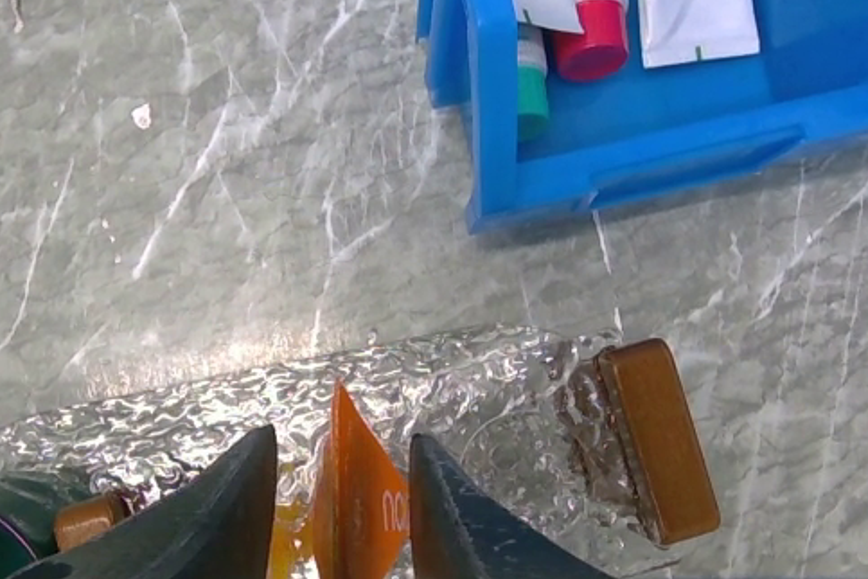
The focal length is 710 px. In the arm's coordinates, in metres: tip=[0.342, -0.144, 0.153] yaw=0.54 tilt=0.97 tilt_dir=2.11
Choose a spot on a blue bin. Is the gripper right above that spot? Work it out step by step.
Blue bin: pixel (850, 0)
Spot straight below the gripper: (343, 447)
Error right in the image ≈ 0.167 m
Error up in the image ≈ 0.150 m
Image right, in the arm's axes = (cos(yaw), sin(yaw)) = (cos(0.54), sin(0.54)) = (0.858, 0.514)
Image up, in the arm's axes = (-sin(yaw), cos(yaw)) = (-0.514, 0.858)
Move = error right · image right + error up · image up = 0.167 · (0.858, 0.514) + 0.150 · (-0.514, 0.858) = (0.066, 0.215) m
New position = tip + move = (0.342, -0.144) + (0.066, 0.215) = (0.408, 0.071) m
Length of the move = √(0.066² + 0.215²) = 0.225 m
Lined up (within 0.02 m)? 0.225 ≥ 0.02, so no
